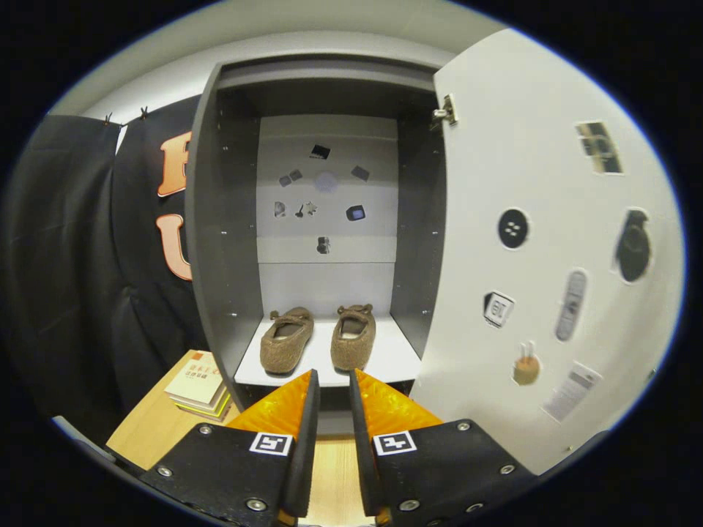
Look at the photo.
how far past point (476,309) is point (236,334), depth-wise
Roughly is fine.
Answer:
~14 cm
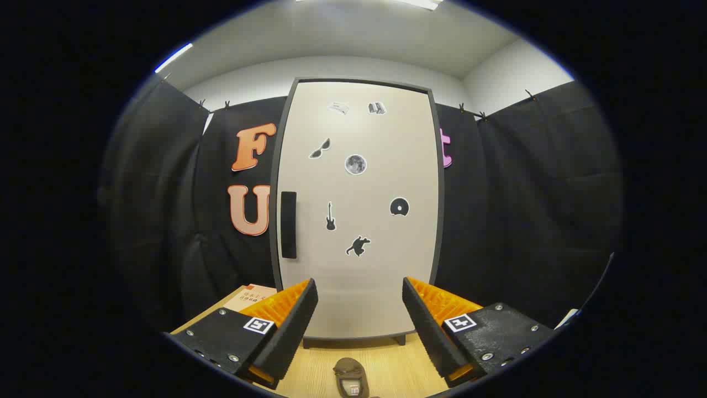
how far past the black vertical handle located at (289,225) is the light cardboard box located at (249,297), depth-wise
Roughly is fine.
Answer:
~17 cm
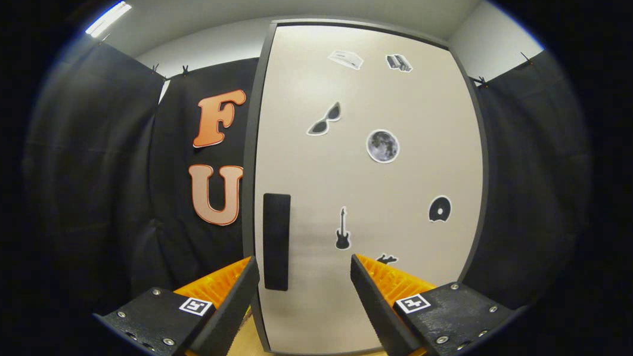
how far past point (462,124) is point (140,157), depth-wise
Roughly is fine.
Answer:
~43 cm
